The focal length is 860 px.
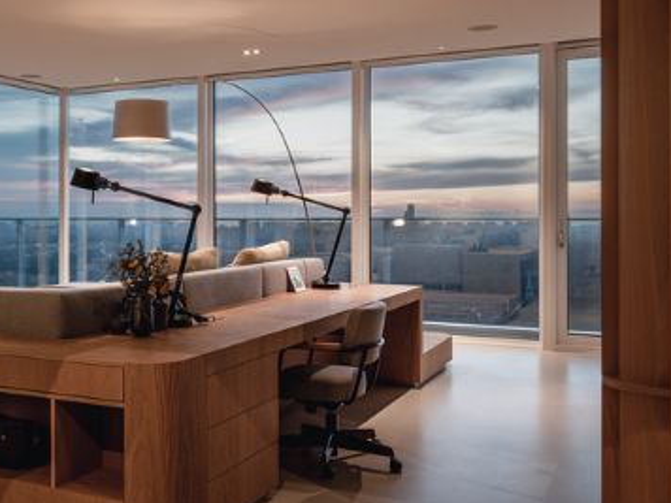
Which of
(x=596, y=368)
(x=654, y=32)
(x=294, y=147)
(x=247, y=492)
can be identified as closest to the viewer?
(x=654, y=32)

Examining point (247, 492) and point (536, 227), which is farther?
point (536, 227)

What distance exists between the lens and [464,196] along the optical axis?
841cm

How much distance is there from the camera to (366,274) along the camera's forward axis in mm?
8341

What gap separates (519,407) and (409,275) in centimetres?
286

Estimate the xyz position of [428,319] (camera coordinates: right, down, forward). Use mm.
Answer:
(816, 634, 8654)

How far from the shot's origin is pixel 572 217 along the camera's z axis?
8079 mm

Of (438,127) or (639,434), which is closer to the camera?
(639,434)

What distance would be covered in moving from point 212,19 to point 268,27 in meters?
0.54

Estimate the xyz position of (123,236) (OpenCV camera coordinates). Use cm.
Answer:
(-247, -17, 978)

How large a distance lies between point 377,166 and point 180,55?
2170mm

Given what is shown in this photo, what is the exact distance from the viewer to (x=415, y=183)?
332 inches

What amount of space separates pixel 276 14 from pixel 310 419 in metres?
2.86

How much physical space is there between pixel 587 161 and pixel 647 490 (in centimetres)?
541

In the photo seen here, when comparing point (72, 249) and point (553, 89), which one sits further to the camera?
point (72, 249)

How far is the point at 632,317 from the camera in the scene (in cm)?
297

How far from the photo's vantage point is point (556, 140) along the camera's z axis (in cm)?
803

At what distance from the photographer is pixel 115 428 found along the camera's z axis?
3428 millimetres

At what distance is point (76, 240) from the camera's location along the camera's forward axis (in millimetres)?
9771

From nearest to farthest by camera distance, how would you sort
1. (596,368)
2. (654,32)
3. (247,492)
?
(654,32) → (247,492) → (596,368)

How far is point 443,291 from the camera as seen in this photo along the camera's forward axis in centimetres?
861

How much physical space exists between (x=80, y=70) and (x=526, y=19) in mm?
4176

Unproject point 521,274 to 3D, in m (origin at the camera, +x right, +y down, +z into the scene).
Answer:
(1.58, 0.19, 8.34)
